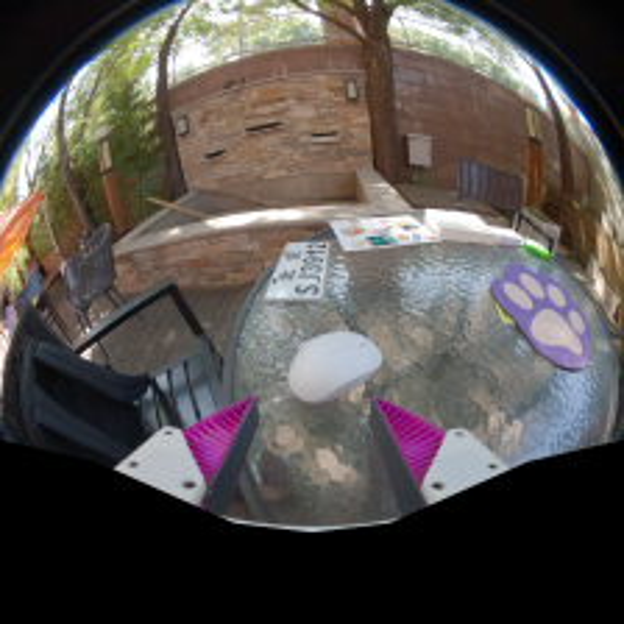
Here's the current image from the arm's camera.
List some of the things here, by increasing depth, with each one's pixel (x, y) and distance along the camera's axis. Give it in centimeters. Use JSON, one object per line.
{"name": "white computer mouse", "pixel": [324, 369], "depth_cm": 21.2}
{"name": "white license plate", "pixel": [299, 274], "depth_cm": 38.7}
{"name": "open magazine", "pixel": [396, 229], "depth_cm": 48.8}
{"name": "wall lamp", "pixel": [182, 123], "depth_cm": 216.2}
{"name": "gray electrical box", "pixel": [419, 149], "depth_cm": 238.6}

